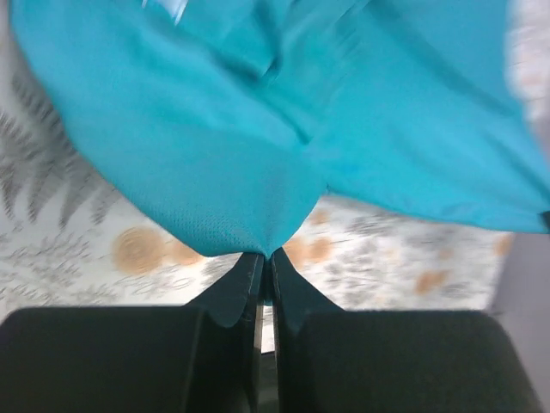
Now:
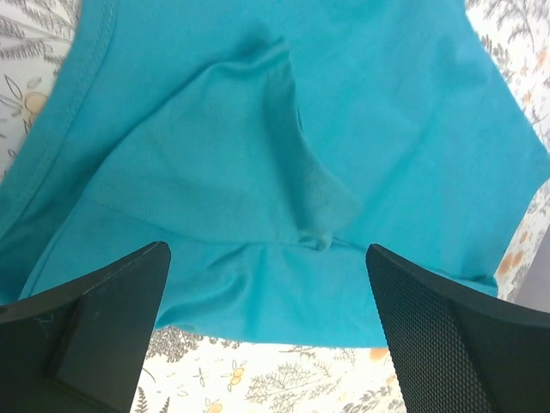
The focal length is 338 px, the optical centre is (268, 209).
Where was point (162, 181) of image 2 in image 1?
out of view
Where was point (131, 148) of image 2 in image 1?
out of view
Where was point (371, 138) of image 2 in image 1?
out of view
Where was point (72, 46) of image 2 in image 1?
out of view
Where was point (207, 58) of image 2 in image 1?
out of view
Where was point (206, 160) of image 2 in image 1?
out of view
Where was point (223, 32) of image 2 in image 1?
out of view
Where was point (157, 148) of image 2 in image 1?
out of view
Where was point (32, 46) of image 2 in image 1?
out of view
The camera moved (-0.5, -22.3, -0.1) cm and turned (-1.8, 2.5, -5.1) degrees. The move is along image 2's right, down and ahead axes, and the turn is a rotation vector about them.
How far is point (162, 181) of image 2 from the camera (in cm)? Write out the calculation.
Same point in image 1: out of view, so can't triangulate
Depth: about 19.5 cm
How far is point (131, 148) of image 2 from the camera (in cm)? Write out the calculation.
Same point in image 1: out of view, so can't triangulate
Depth: about 18.1 cm
